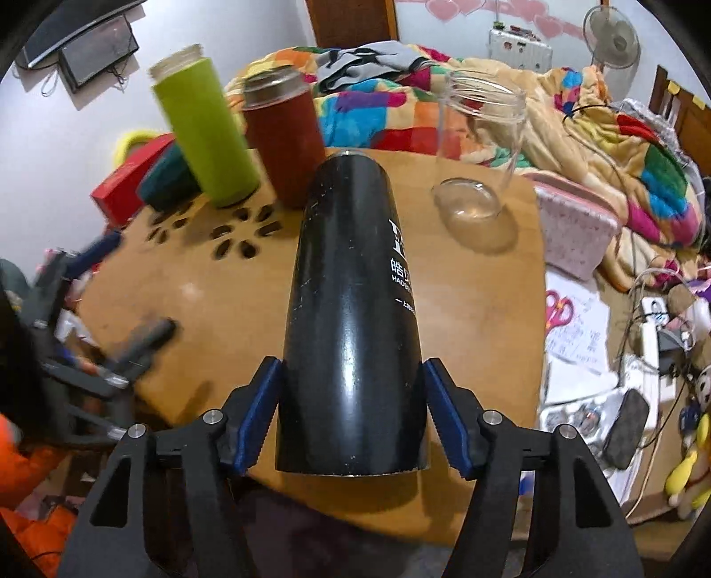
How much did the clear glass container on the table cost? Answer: The photo doesn't show what it cost, so I can't tell.
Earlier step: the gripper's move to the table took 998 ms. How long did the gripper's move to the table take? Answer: The move to the table took 998 ms.
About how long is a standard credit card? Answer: A standard credit card is about 8.6 centimetres long.
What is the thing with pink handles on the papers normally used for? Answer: Cutting paper and similar materials.
11 inches: is the spot at (145, 147) farther than that from the camera? (Y/N) Answer: Y.
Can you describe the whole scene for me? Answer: A gripper is around a tall black container at a wooden table, with green and reddish-brown containers and a clear glass one further back. Behind the table is a heap of colourful bedding, with a fan in the background. The right side is cluttered with papers, cables and small items.
